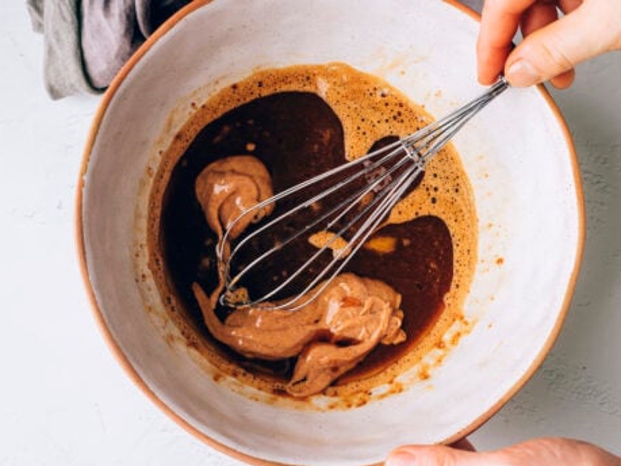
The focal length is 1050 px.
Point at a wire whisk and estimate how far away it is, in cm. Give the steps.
Pixel: (330, 216)
Opposite edges: (219, 300), (506, 83)
Span in pixels = sqrt((506 - 219)^2 + (300 - 83)^2) = 360 px
True span ≈ 18.5 cm
Depth = focal length * true span / span in pixels = 1050 * 18.5 / 360 = 54.0 cm
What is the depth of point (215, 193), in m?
0.530
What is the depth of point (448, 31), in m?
0.504
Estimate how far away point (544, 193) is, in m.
0.505
